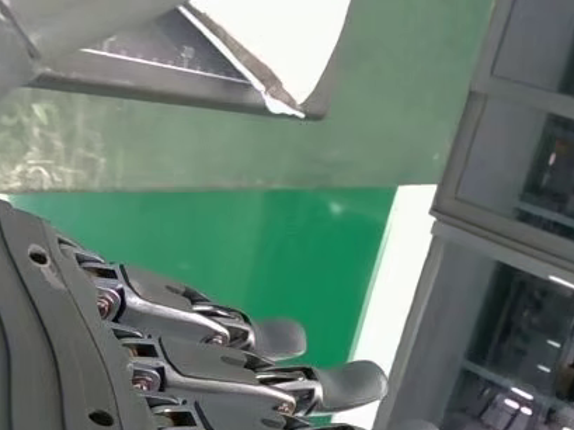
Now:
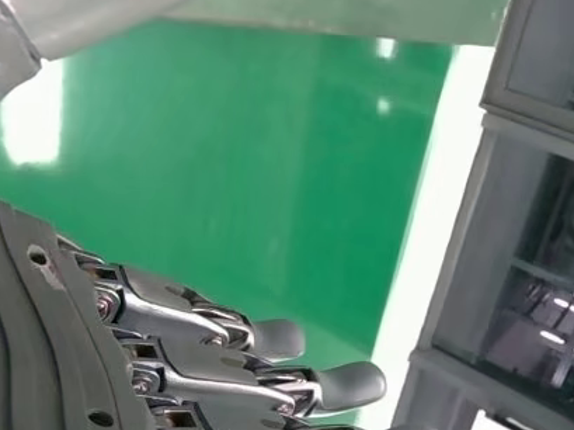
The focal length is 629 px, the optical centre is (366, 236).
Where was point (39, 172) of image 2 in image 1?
out of view
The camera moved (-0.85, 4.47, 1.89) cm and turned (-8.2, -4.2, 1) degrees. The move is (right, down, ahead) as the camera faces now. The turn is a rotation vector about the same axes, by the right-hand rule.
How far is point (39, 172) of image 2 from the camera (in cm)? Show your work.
In image 1: out of view, so can't triangulate
Depth by eye: about 33.8 cm
